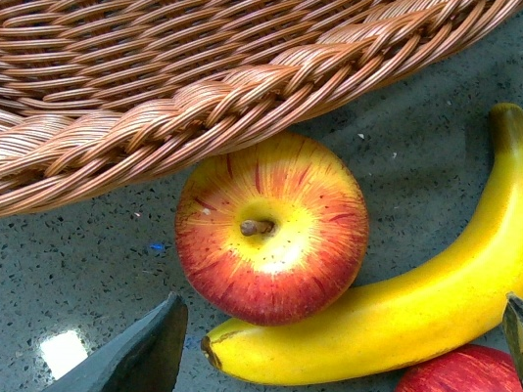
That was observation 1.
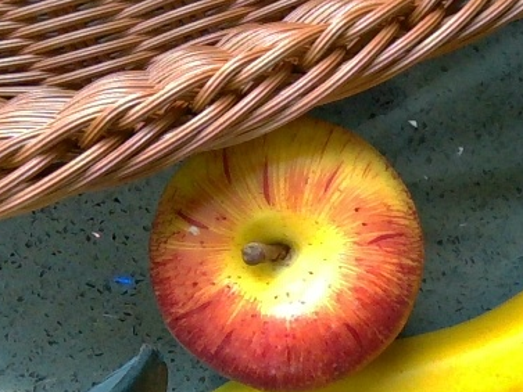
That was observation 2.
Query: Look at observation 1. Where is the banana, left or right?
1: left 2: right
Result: 2
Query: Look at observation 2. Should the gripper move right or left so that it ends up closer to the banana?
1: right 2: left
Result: 1
